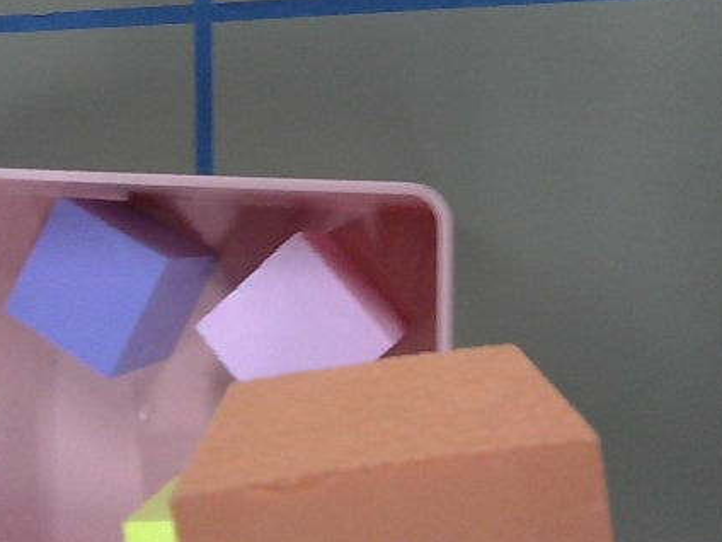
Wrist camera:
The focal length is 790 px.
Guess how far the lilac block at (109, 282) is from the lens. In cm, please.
35.4

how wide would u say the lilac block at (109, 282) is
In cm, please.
8.1

